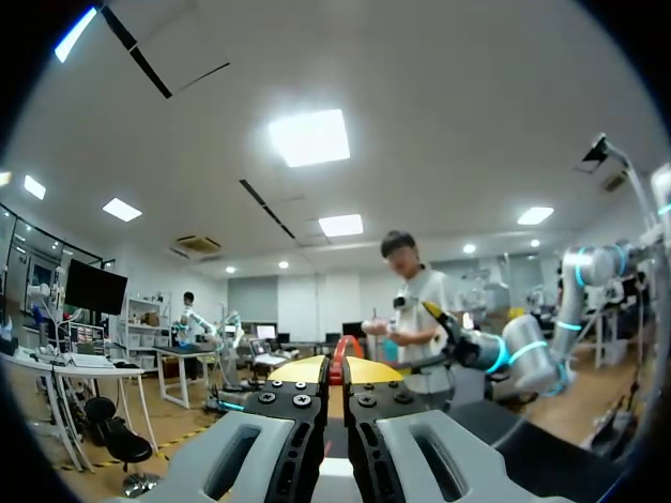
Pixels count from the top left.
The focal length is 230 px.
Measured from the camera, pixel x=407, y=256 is 107.3cm away.
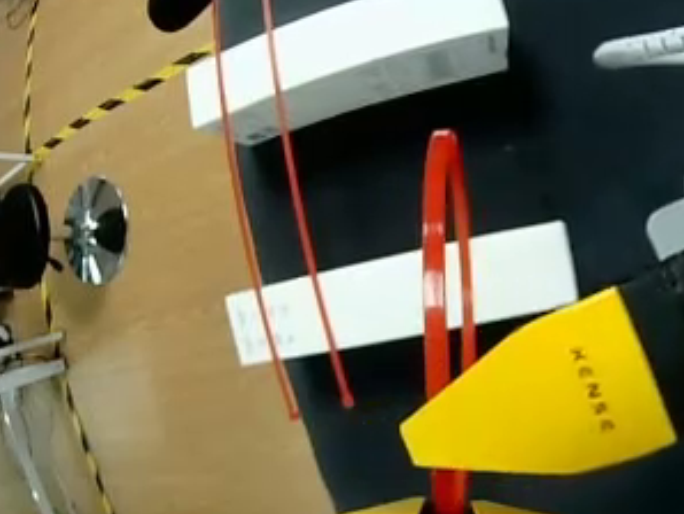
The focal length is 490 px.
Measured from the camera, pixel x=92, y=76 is 161.9cm away.
